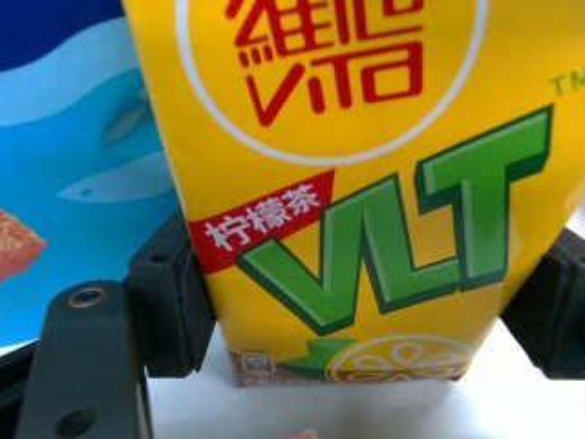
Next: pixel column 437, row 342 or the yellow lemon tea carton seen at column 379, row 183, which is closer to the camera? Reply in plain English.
Between the yellow lemon tea carton seen at column 379, row 183 and pixel column 437, row 342, the nearer to the camera turns out to be the yellow lemon tea carton seen at column 379, row 183.

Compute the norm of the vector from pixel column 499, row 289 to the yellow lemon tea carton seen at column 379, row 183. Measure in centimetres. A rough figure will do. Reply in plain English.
The segment joining pixel column 499, row 289 and the yellow lemon tea carton seen at column 379, row 183 has a length of 4 cm.

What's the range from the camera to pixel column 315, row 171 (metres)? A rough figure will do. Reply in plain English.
The distance from the camera to pixel column 315, row 171 is 0.05 m.

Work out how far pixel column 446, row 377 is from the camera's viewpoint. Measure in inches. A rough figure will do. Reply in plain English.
Pixel column 446, row 377 appears at a camera distance of 4 in.

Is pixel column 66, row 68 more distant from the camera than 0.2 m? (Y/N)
N

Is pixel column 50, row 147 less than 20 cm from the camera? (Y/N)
Y

